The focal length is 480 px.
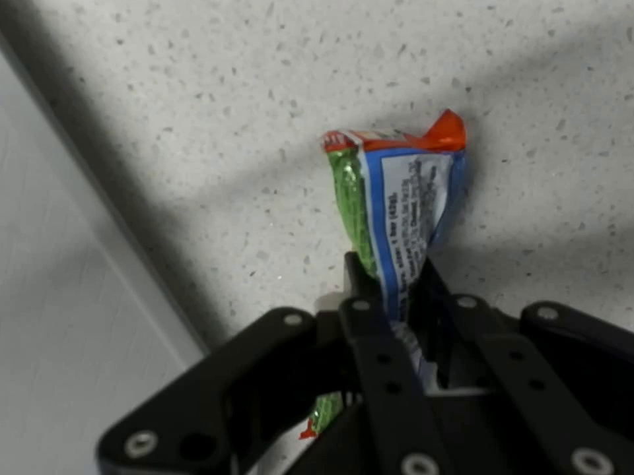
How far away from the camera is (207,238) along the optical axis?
18.1 cm

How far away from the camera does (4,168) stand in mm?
166

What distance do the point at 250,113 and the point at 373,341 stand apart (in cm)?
9.5

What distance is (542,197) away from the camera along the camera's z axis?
0.179m

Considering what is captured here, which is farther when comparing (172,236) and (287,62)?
(172,236)

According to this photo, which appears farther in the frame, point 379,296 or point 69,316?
point 69,316

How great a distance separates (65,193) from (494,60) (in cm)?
15.5

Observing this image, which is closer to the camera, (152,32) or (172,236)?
(152,32)

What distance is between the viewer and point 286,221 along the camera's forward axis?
179 millimetres

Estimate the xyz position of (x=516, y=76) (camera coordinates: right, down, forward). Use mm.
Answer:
(66, -54, 162)

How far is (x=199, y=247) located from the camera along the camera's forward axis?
0.182 metres

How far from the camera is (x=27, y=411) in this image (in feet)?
0.675

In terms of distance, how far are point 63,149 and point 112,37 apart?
0.040 m

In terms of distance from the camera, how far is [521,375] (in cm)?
9.1

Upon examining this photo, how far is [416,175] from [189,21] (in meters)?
0.087

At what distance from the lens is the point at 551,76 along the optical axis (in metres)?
0.163

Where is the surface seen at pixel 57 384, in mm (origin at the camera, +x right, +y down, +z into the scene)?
(-110, 62, 201)

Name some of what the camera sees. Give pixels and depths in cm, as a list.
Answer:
- green-and-red wrapped bar (394, 191): 13.9 cm
